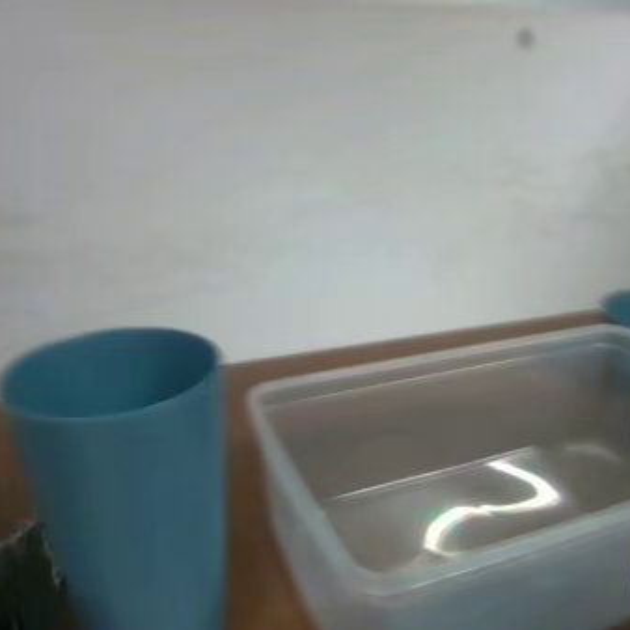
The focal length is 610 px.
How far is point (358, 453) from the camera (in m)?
0.426
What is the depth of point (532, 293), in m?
0.788
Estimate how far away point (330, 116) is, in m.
0.602
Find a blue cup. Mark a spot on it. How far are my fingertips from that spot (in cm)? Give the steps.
Where the fingertips would meet: at (347, 550), depth ≈ 9.5 cm
Blue cup: at (110, 394), depth ≈ 29.5 cm
Ahead = object depth - fingertip depth = 29.5 - 9.5 = 20.0 cm
Right of the fingertips ≈ -11.8 cm
Down from the fingertips ≈ -0.6 cm
Distance = √(ahead² + right² + down²) = √(20.0² + (-11.8)² + (-0.6)²) = 23.2 cm
